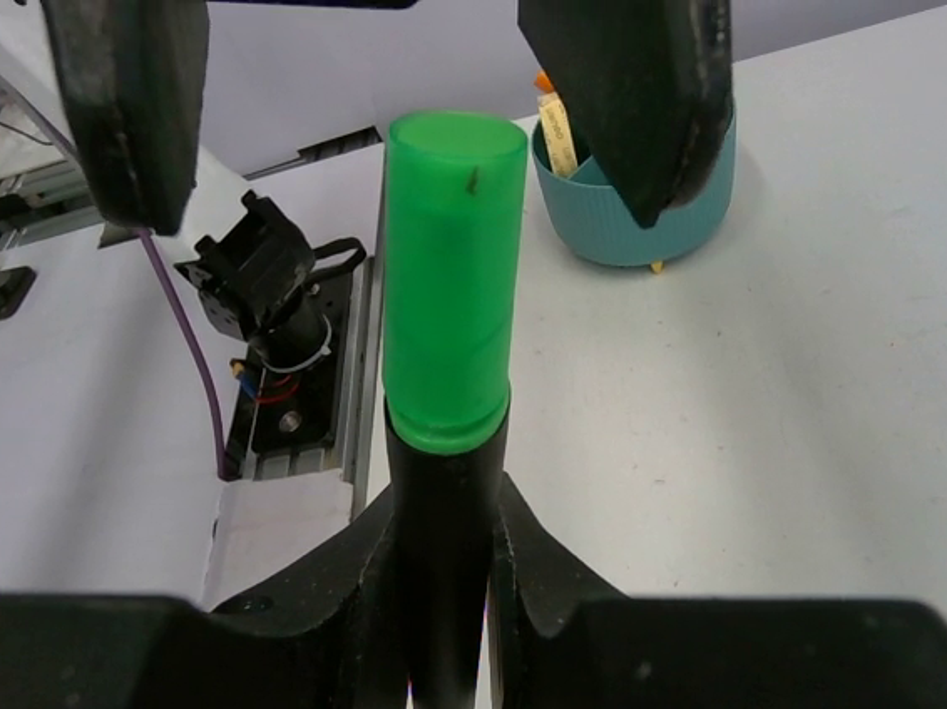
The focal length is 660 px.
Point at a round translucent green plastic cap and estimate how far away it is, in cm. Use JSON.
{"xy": [455, 163], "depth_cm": 6.4}
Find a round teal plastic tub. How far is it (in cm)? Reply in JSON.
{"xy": [593, 221], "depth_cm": 47.9}
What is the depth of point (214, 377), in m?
0.60
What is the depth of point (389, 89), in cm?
71.1
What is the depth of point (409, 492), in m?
0.09
